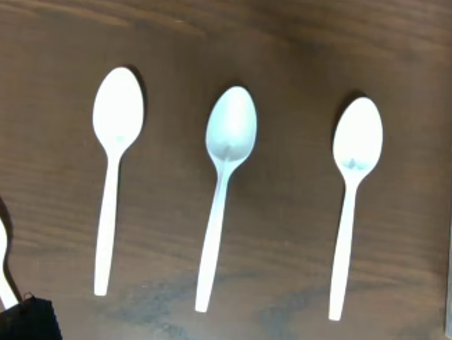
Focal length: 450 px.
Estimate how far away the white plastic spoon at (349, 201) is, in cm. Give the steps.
True size ≈ 16.9 cm
Edges: (335, 320), (363, 97)
Size in pixels = √((363 − 335)² + (320 − 97)²) = 225 px
Distance from the camera = focal length × true size ÷ size in pixels = 450 × 16.9 ÷ 225 = 33.8 cm
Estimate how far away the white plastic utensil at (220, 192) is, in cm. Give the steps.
True size ≈ 16.8 cm
Edges: (201, 311), (238, 87)
Size in pixels = √((238 − 201)² + (311 − 87)²) = 227 px
Distance from the camera = focal length × true size ÷ size in pixels = 450 × 16.8 ÷ 227 = 33.3 cm
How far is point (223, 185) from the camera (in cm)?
34.2
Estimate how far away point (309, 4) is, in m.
0.376
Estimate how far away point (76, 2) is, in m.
0.364
